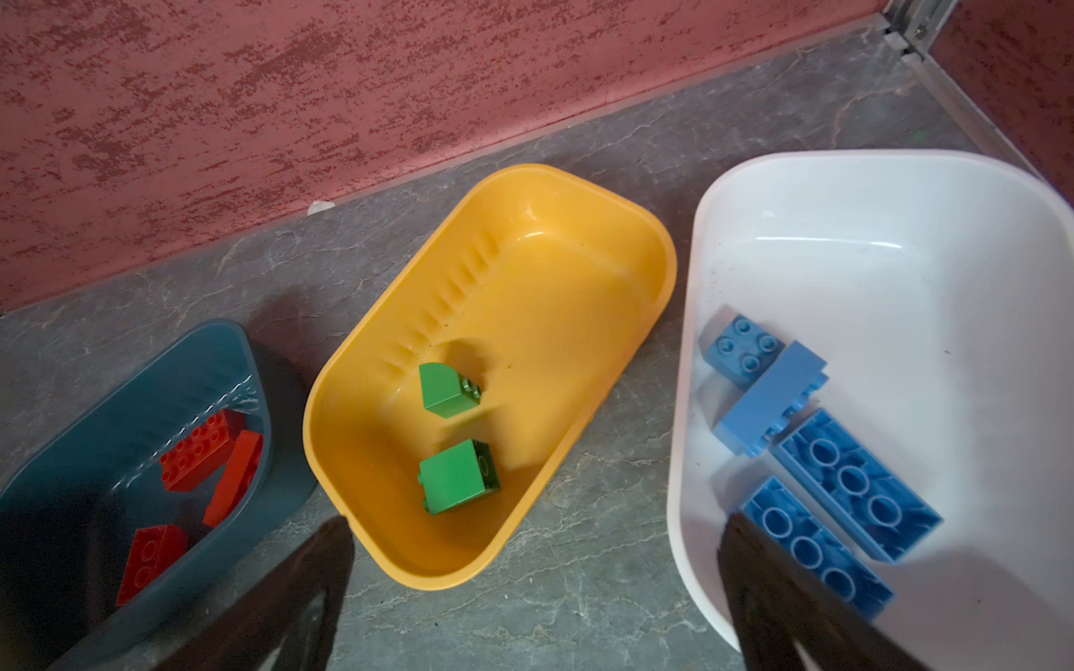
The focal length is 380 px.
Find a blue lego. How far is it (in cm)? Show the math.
Position in the image: (881, 513)
Opposite edges: (829, 513), (880, 462)
Size in pixels = sqrt((880 - 829)**2 + (513 - 462)**2) = 72 px
Physical size ~ 3.5 cm
Distance from the camera = focal length * physical size / size in pixels = 380 * 3.5 / 72 = 18.5 cm
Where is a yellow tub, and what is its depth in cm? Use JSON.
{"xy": [531, 294], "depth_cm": 30.7}
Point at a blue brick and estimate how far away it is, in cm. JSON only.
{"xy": [758, 417], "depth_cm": 20.4}
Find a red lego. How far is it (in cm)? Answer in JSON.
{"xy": [158, 546], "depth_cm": 28.7}
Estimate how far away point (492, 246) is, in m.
0.318
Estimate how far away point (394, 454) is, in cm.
28.3
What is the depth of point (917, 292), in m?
0.234
